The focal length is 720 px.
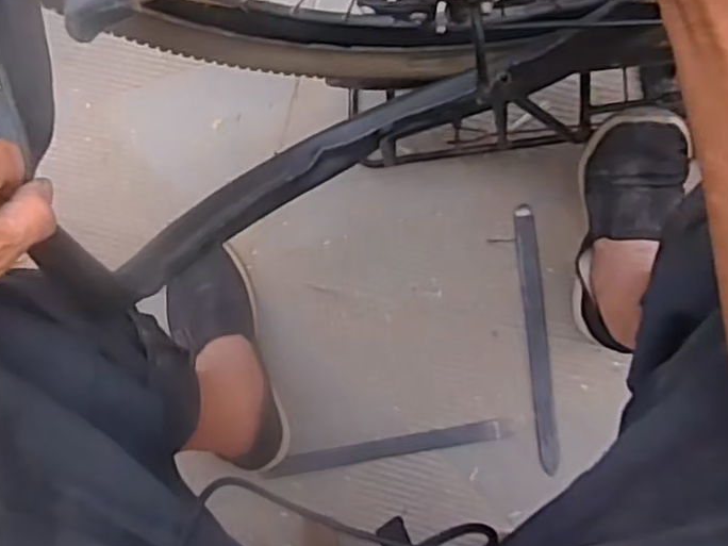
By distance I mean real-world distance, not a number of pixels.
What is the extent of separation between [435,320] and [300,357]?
162 millimetres

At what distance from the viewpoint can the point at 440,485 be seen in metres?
0.817

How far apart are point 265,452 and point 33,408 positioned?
0.392 m

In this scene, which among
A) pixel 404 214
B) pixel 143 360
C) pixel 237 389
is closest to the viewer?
pixel 143 360

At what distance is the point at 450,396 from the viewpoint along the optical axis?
2.725 ft

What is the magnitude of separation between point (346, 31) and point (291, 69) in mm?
65

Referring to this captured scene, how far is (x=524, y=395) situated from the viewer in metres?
0.818

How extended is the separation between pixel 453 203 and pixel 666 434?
493mm

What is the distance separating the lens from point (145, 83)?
87.8cm

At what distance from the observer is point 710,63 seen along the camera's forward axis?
24.6 cm

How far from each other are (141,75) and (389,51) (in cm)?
37.0

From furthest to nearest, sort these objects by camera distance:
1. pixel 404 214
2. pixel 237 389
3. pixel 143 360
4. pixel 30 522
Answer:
pixel 404 214
pixel 237 389
pixel 143 360
pixel 30 522

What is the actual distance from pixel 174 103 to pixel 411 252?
345mm

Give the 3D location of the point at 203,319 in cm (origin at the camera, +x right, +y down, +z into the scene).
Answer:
(-18.0, 5.2, 79.7)

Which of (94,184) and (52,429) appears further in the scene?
(94,184)

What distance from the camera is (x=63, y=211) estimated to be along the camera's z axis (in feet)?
2.884

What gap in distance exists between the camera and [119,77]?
876 millimetres

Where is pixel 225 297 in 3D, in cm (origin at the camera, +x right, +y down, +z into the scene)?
(-15.6, 2.7, 79.9)

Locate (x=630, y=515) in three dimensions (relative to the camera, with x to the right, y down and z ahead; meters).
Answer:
(0.135, 0.124, 0.380)

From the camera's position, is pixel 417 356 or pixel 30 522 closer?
pixel 30 522

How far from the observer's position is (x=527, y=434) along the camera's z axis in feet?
2.669

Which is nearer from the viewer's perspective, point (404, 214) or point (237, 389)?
point (237, 389)

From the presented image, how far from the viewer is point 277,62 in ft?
2.155
